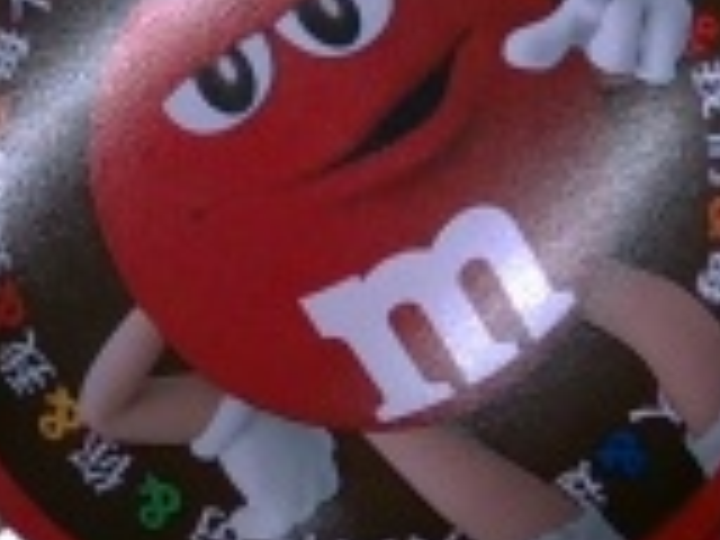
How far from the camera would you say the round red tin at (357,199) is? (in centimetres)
8.6
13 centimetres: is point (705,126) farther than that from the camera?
No.
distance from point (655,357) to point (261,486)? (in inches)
1.1
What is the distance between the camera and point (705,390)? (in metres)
0.088
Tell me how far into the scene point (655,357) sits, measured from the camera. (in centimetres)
8.8
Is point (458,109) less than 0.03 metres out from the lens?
No.
